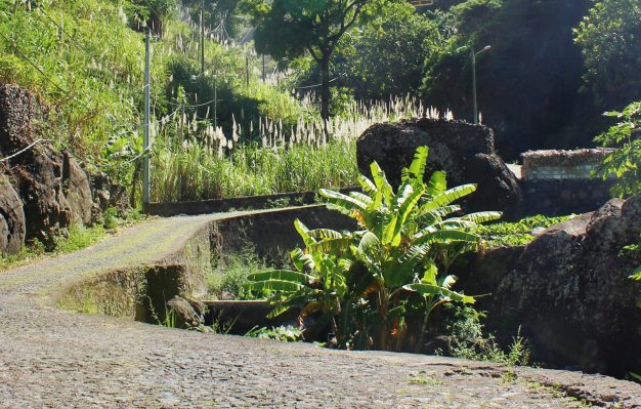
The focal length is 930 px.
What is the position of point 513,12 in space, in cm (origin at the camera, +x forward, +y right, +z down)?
(4596, 941, -936)

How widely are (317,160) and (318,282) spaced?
36.7 feet

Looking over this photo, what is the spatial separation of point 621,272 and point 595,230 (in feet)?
2.07

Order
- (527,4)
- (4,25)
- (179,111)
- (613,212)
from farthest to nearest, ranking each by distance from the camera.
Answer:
1. (527,4)
2. (179,111)
3. (4,25)
4. (613,212)

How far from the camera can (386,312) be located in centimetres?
1164

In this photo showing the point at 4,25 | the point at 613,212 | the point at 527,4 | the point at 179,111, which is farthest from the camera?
the point at 527,4

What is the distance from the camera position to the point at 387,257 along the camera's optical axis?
1177 centimetres

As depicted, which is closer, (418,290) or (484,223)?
(418,290)

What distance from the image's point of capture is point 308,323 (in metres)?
12.7

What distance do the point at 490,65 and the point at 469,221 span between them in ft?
109

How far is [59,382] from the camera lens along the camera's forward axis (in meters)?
5.83

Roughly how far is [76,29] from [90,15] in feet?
11.8

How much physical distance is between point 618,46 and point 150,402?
3446 centimetres

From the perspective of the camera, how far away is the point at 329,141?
25.9m

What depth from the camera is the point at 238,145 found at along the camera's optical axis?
2488 cm

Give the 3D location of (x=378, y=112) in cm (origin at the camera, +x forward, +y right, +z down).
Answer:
(2716, 167, -267)

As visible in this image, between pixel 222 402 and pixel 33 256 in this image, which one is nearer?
pixel 222 402

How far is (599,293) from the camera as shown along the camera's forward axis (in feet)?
34.8

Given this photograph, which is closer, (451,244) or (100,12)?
(451,244)

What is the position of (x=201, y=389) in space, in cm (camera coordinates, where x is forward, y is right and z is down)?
(578, -74, 114)

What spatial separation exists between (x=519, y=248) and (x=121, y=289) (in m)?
5.17

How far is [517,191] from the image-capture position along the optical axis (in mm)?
17944

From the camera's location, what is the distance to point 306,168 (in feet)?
76.9
